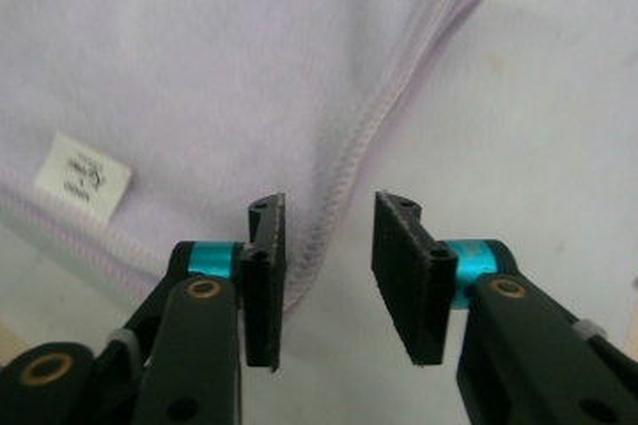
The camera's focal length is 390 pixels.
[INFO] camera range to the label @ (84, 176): 6.6 in.
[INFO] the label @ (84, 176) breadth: 1.1 in.
